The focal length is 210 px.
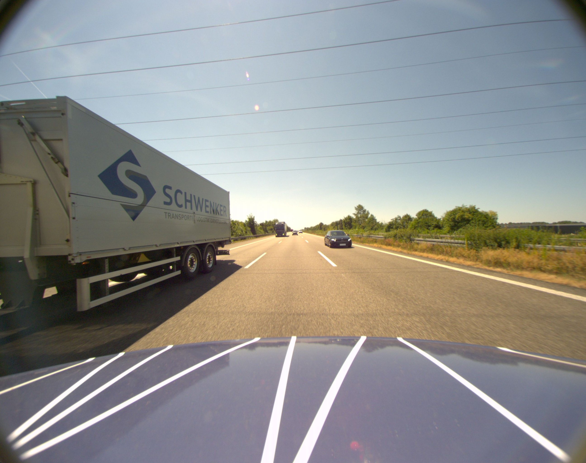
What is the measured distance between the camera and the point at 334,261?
1074 centimetres

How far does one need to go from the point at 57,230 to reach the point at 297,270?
260 inches

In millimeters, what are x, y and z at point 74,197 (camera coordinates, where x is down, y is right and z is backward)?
(-554, -3384, -3177)

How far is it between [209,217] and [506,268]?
11045 millimetres

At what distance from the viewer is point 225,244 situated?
35.3 feet

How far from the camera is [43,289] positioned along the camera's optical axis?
3.50 metres

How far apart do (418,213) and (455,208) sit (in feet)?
46.9

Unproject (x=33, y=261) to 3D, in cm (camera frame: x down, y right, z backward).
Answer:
(41, -396, -312)

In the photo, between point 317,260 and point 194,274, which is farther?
point 317,260

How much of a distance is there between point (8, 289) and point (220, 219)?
681 centimetres

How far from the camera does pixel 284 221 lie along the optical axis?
55.9 metres

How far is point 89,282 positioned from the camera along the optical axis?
3831 mm

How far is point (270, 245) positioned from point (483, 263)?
60.0 ft

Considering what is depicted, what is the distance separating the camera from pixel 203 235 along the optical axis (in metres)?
7.32

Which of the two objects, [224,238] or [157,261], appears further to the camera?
[224,238]

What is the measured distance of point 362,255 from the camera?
1241 centimetres

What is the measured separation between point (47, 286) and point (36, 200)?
1435 millimetres

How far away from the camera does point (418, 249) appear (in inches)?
472

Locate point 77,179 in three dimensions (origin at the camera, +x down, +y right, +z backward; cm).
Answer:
(-81, -326, -309)

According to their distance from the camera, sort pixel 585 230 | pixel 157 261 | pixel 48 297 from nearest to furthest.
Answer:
pixel 48 297 → pixel 157 261 → pixel 585 230

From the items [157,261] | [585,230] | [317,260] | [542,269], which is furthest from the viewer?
[585,230]

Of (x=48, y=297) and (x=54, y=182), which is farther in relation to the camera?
(x=48, y=297)

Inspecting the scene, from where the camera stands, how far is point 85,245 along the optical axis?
318 centimetres
